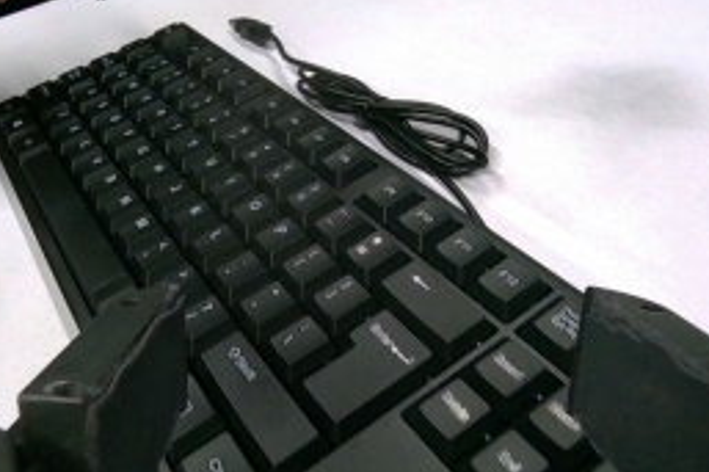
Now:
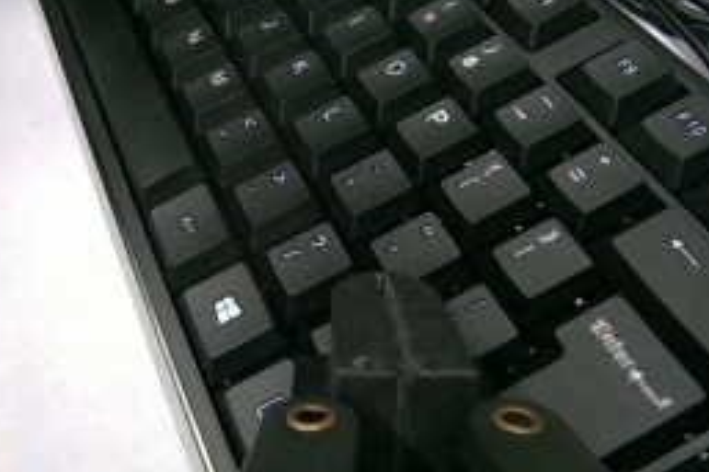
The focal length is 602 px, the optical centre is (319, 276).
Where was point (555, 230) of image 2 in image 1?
[350, 281]
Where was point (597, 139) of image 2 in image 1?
[374, 229]
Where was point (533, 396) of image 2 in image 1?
[335, 371]
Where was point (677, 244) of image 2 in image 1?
[416, 279]
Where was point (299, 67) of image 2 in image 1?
[195, 210]
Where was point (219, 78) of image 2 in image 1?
[142, 222]
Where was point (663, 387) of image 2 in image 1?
[410, 353]
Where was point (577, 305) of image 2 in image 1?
[365, 321]
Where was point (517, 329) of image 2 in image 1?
[328, 338]
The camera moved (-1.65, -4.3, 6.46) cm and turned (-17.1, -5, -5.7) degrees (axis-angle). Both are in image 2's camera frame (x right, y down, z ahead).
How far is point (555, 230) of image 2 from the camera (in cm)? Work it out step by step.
Match in image 1: (350, 281)
Lens distortion: small
With the camera's turn undone = (350, 281) rotated by (17.1, 5, 5.7) degrees = (414, 102)
Parallax in x = 414 - 555 = -141 px
Pixels from centre = 414 - 319 = 95 px
Depth = (focal length × move right - pixels from centre × move ahead) / parallax = (602 × (-1.65) - 95 × 6.46) / (-141) = (-993.3 - 613.7) / (-141) = -1607 / (-141) = 11.4 cm
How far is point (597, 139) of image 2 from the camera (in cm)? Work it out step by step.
Match in image 1: (374, 229)
Lens distortion: small
With the camera's turn undone = (374, 229) rotated by (17.1, 5, 5.7) degrees = (448, 46)
Parallax in x = 448 - 597 = -149 px
Pixels from centre = 448 - 319 = 129 px
Depth = (focal length × move right - pixels from centre × move ahead) / parallax = (602 × (-1.65) - 129 × 6.46) / (-149) = (-993.3 - 833.34) / (-149) = -1826.64 / (-149) = 12.3 cm
